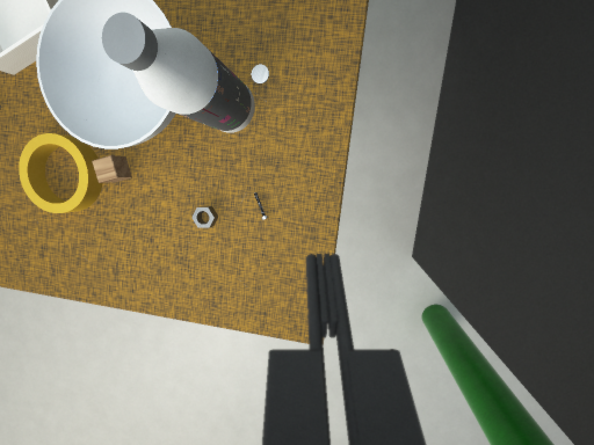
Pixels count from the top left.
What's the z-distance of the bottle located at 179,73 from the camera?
222 mm

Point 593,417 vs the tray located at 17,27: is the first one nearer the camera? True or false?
true

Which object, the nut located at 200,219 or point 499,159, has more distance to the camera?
point 499,159

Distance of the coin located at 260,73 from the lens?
354 mm

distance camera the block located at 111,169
372 mm

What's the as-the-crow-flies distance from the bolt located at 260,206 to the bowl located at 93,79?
257 mm

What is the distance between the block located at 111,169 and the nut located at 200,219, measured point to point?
121 mm

